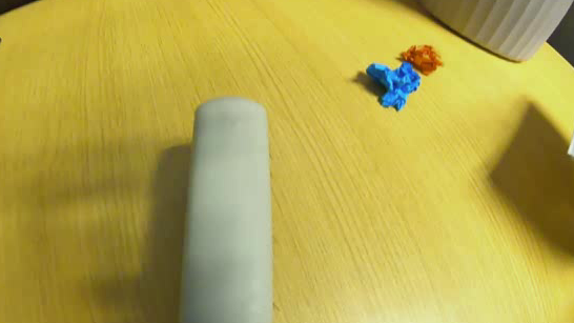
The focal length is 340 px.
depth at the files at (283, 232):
no files in this image
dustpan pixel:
not visible
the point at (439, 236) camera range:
19.9 cm
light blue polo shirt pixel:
not in view
